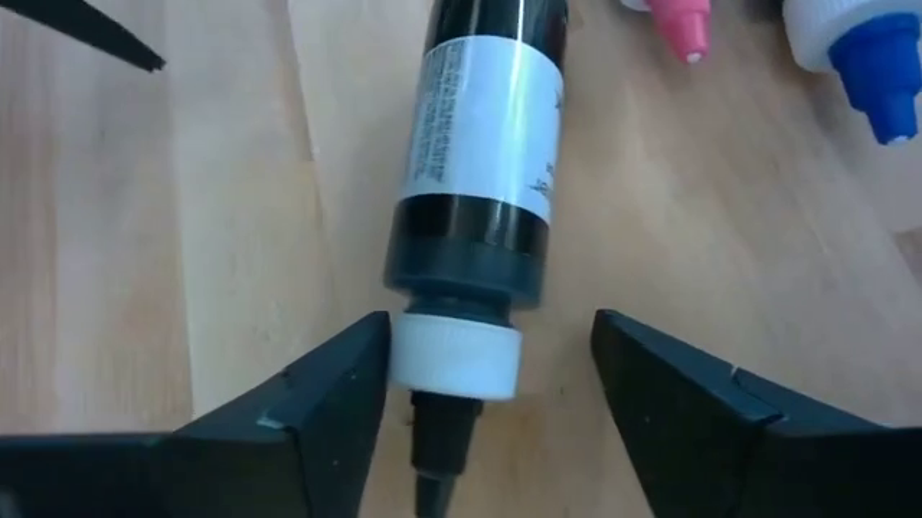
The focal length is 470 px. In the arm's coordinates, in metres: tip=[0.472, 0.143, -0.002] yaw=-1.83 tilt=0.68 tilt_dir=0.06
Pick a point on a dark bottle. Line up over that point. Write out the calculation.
Dark bottle: at (479, 160)
Spot straight below the gripper: (504, 339)
Offset right in the picture ~ 0.002 m
Offset up in the picture ~ 0.029 m
Picture right, in the arm's axes = (cos(yaw), sin(yaw)) = (cos(-1.83), sin(-1.83)) = (-0.256, -0.967)
Picture up, in the arm's axes = (-sin(yaw), cos(yaw)) = (0.967, -0.256)
Move = offset right * picture right + offset up * picture up = 0.002 * (-0.256, -0.967) + 0.029 * (0.967, -0.256) = (0.028, -0.009) m
Target = tip + move = (0.472, 0.143) + (0.028, -0.009) = (0.500, 0.134) m
Distance to move = sqrt(0.028**2 + (-0.009)**2) = 0.029 m
Lined up already (within 0.02 m)? 0.029 >= 0.02, so no
